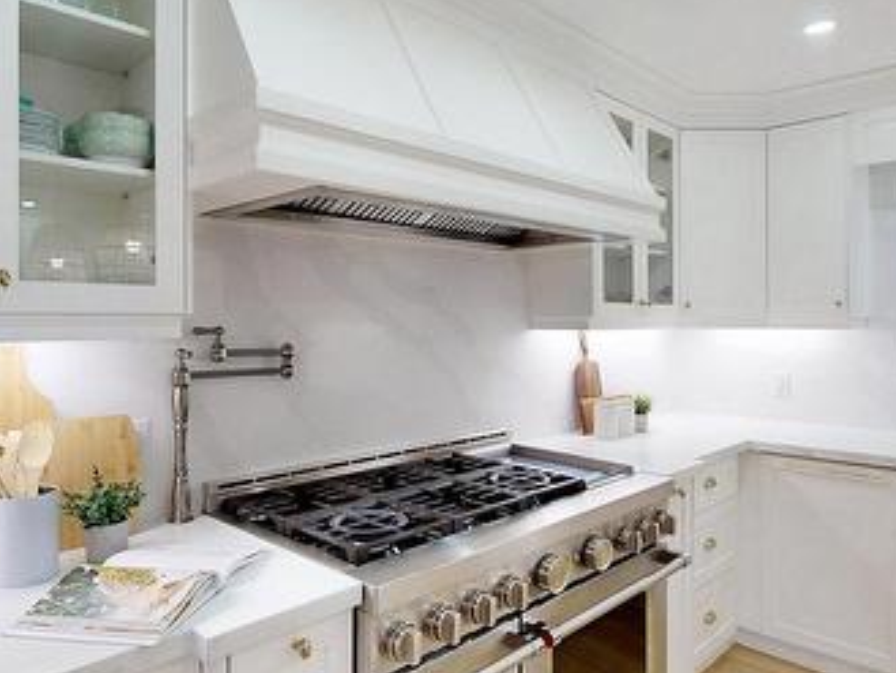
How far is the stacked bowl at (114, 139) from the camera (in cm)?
138.6
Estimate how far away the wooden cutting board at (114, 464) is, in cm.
153.8
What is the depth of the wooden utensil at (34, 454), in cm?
134.5
